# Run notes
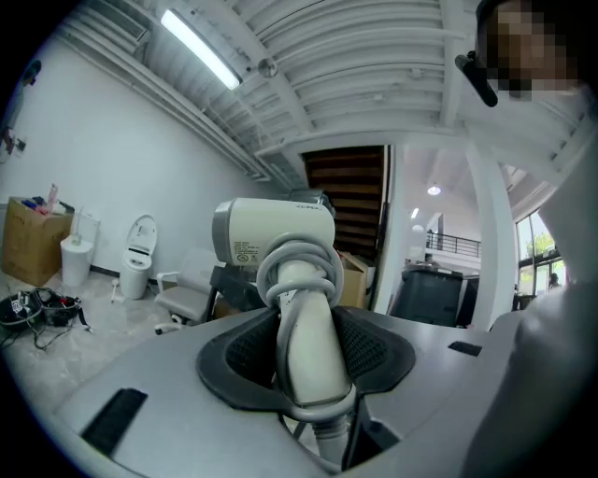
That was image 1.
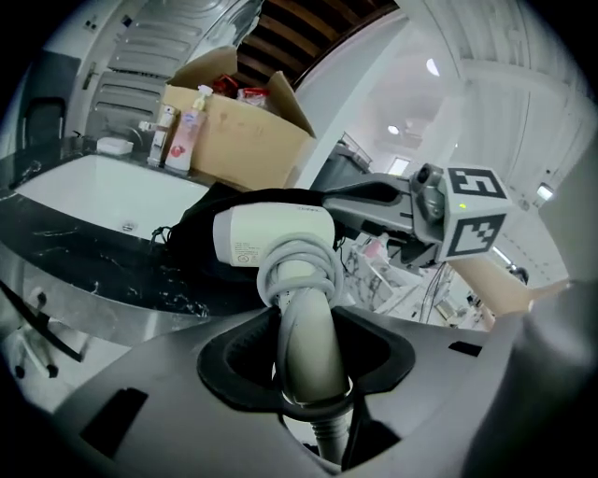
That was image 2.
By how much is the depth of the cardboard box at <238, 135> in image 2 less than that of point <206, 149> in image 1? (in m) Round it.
1.5 meters
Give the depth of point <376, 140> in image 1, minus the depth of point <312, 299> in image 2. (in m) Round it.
1.3 meters
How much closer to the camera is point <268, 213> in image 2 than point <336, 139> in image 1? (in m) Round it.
1.4 meters
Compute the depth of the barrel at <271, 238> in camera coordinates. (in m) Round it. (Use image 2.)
0.1 meters
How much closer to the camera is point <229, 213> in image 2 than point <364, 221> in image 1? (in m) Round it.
2.2 meters
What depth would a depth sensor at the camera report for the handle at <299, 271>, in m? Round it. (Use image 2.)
0.1 meters
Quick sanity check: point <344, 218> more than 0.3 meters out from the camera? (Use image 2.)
Nope
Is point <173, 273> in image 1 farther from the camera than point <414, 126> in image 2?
Nope
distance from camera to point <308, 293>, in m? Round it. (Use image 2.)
0.1 meters
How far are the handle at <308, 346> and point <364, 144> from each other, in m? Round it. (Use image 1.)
2.0 meters
